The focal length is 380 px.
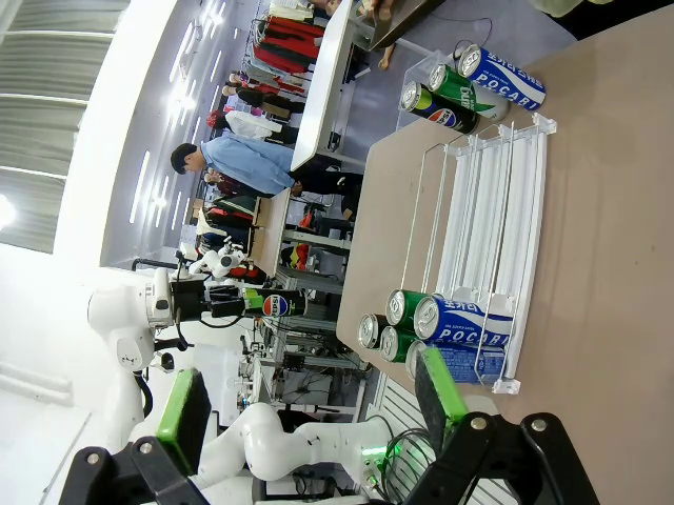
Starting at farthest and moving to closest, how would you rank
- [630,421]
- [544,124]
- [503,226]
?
[503,226], [544,124], [630,421]

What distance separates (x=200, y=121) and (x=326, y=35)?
3.564 meters

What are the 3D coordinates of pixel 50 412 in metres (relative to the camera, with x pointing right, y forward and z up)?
(-2.969, 2.933, -1.576)

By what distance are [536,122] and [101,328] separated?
80.9 cm

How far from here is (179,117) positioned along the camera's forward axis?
14.502 ft

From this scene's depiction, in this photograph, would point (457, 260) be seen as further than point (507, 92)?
Yes

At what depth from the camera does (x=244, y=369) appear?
2688 mm

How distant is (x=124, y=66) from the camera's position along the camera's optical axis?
3.149m

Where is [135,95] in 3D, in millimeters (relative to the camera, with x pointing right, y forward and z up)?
(-2038, 3242, 1658)

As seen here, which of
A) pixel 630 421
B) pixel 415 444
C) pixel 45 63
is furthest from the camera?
pixel 45 63

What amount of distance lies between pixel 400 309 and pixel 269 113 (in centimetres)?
439.7

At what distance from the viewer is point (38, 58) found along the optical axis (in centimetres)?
272.4

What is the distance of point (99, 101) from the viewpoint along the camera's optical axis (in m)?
3.104

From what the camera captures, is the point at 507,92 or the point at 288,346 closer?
the point at 507,92

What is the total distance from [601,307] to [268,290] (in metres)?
0.588

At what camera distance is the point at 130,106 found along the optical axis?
324.3cm

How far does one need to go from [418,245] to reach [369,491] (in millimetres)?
685

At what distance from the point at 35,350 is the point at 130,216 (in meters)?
1.842

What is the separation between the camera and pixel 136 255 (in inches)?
166.05

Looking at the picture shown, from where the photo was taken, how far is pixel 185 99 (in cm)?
445.7

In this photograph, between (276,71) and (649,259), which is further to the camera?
(276,71)

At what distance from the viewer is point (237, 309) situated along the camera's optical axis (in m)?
0.690

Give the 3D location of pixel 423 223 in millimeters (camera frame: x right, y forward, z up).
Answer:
(175, 771, 75)
